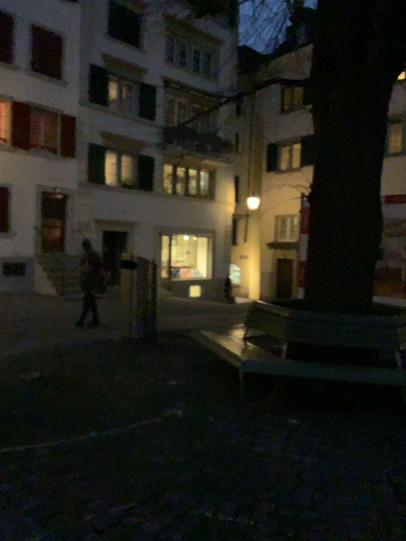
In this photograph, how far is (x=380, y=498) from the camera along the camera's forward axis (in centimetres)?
226

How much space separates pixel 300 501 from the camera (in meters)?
2.19

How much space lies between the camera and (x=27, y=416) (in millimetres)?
3129

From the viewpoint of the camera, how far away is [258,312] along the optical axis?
172 inches

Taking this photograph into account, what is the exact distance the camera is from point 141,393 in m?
3.74

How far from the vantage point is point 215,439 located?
2887 mm

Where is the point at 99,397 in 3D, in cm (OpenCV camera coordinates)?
(-82, 106, 361)

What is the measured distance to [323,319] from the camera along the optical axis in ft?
12.4

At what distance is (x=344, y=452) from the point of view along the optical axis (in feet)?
9.00

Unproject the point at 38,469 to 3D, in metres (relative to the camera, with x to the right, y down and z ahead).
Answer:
(-0.86, 1.07, 2.37)

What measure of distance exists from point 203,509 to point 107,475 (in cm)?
56

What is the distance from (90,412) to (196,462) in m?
1.06

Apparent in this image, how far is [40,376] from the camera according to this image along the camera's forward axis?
162 inches

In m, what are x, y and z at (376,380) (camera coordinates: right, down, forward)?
(1.31, 0.87, 3.42)
